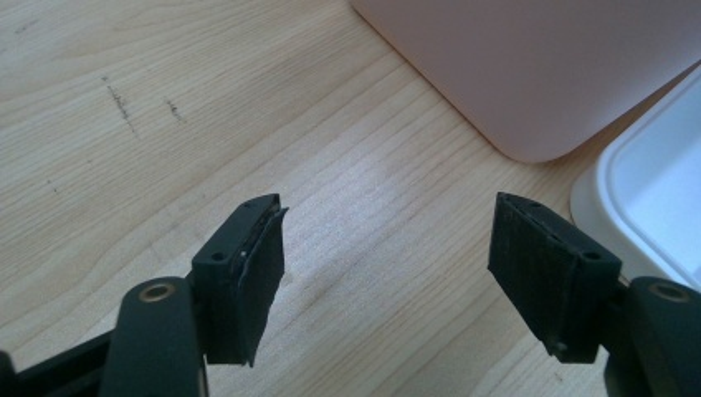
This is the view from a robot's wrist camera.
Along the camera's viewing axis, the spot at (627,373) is 62mm out.
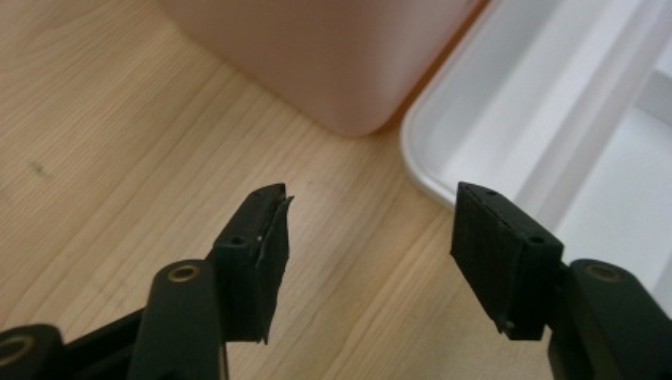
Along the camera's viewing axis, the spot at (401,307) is 162mm out.
